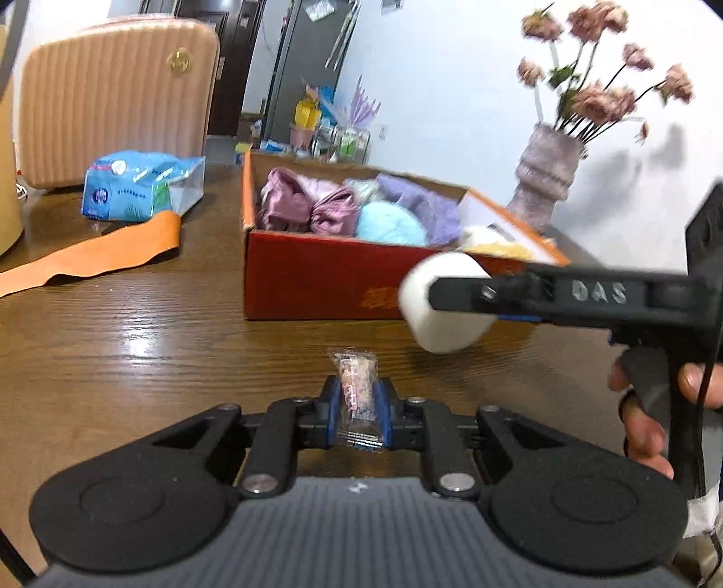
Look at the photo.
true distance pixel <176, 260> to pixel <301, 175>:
0.194 metres
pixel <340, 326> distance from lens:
0.254 metres
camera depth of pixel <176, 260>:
0.269 metres
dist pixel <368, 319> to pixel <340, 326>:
0.027 metres
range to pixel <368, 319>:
0.269 metres
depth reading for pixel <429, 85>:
1.370 metres
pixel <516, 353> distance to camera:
0.282 metres
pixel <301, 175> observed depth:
0.391 metres
